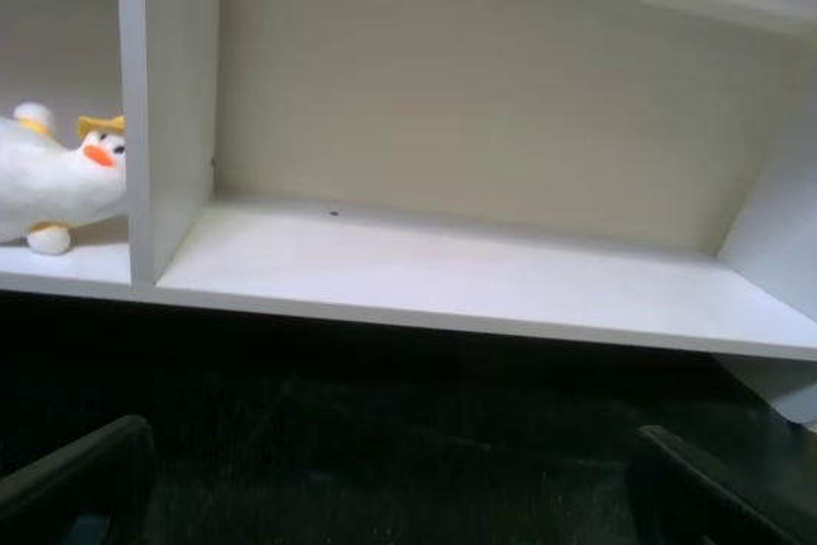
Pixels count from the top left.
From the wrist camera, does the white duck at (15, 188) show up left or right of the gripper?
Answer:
Left
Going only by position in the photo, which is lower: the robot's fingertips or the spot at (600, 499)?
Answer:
The spot at (600, 499)
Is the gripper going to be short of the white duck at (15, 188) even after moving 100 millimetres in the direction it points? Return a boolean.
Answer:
True
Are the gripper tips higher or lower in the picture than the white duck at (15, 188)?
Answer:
Lower
